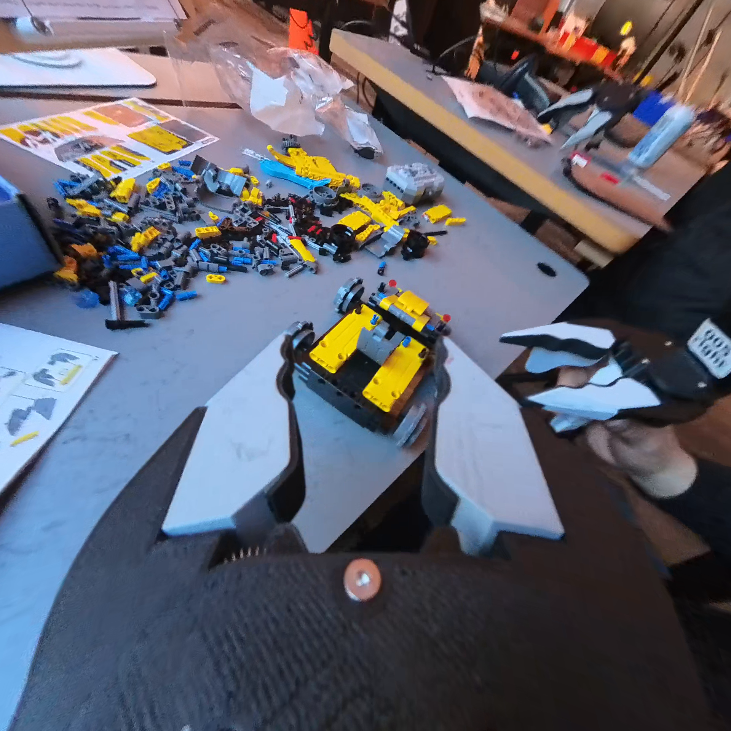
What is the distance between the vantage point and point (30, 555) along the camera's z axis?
0.15 metres

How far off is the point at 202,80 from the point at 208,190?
342mm

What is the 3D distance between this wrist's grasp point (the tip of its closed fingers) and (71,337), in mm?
218

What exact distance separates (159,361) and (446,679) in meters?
0.25

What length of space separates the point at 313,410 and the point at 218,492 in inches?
6.86

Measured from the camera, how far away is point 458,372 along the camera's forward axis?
0.10 metres

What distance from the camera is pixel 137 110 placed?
0.41m

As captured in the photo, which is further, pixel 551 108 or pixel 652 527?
pixel 652 527

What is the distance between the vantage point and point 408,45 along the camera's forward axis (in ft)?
2.34

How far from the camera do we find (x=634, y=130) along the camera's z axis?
98.3 centimetres

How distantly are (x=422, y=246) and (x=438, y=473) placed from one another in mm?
370

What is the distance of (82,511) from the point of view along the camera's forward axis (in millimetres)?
168

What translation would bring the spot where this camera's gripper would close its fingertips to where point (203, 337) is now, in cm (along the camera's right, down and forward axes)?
(-13.1, -0.8, 9.7)

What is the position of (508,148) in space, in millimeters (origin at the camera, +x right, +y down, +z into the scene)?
(251, -383, 540)

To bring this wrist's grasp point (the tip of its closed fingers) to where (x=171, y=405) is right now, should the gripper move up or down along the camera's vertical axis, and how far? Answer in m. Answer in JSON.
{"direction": "down", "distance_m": 0.043}

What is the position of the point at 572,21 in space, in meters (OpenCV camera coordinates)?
(2.361, -3.929, 3.499)

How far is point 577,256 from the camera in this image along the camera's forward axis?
214.0 cm

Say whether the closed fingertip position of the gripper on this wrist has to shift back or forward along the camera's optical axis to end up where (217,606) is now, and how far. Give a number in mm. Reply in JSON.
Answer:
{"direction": "back", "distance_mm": 106}

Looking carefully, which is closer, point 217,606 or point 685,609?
point 217,606

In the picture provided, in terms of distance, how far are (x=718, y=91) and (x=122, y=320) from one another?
5.88m

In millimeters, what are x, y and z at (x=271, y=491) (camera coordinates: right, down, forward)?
(-21, 28, 67)

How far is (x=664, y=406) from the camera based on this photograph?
23.3 centimetres

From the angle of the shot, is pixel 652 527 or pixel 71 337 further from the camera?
pixel 652 527

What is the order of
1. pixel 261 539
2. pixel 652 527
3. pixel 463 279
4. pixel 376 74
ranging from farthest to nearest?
pixel 652 527 → pixel 376 74 → pixel 463 279 → pixel 261 539

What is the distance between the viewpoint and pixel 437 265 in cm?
41.2

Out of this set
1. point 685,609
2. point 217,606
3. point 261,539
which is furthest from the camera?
point 685,609

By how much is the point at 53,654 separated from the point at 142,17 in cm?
63.3
